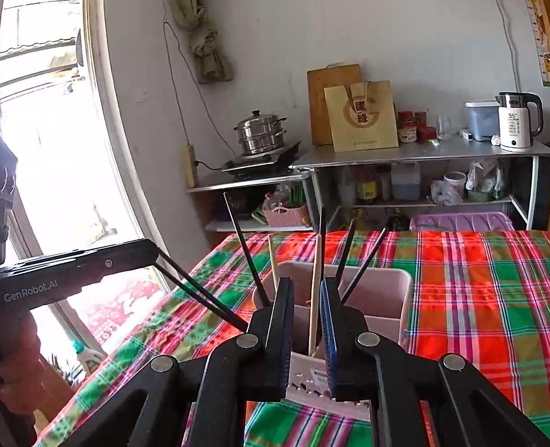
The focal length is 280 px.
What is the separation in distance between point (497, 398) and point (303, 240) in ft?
1.898

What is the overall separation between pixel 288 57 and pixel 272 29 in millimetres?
218

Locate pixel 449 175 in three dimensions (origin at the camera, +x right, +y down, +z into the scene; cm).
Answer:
(93.5, -26.0, 126.2)

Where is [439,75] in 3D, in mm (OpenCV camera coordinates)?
(839, -779, 1111)

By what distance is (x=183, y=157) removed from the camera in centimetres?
148.3

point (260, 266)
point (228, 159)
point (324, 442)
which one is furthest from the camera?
point (228, 159)

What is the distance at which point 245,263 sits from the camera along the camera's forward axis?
60.5 cm

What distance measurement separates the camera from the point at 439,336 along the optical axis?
0.967ft

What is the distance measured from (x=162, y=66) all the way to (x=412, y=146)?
138.5 cm

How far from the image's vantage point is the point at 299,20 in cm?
128.9

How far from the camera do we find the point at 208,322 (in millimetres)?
448

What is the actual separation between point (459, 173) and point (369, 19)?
0.980 metres

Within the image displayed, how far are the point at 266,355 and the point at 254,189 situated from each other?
4.894ft

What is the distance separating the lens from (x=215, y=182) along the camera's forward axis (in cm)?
149.0

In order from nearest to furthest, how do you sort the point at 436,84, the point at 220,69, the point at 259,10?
the point at 436,84 → the point at 259,10 → the point at 220,69

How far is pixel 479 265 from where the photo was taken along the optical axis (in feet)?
1.248

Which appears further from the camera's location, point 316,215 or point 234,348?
point 316,215

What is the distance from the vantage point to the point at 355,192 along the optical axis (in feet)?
4.878

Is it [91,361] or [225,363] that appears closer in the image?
[225,363]

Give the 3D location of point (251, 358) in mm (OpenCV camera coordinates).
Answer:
(-8, 40, 74)

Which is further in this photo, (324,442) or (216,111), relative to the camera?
(216,111)

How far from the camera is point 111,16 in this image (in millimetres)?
933

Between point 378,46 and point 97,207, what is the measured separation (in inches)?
140.36
